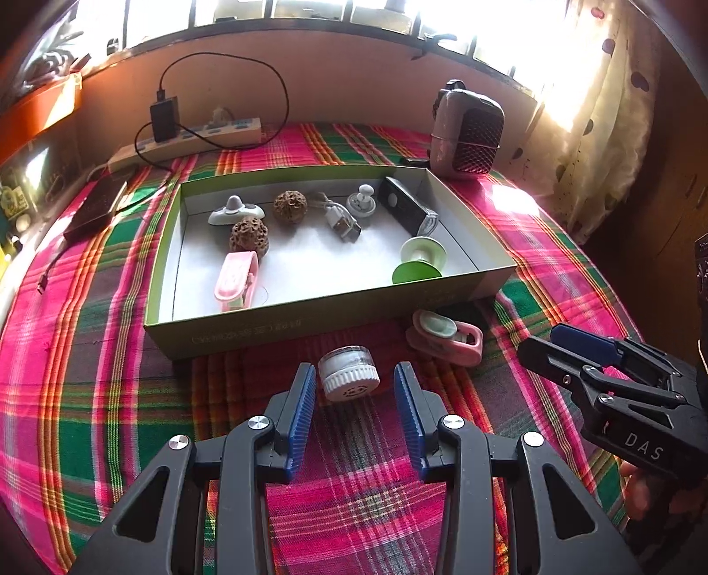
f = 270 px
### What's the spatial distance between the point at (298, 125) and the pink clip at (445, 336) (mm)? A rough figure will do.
around 461mm

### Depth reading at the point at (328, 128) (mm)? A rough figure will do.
around 421mm

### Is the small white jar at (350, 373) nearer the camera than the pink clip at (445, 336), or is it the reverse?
the small white jar

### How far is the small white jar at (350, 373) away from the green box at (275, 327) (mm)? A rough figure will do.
around 46mm

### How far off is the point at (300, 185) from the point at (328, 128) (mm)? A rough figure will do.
around 284mm

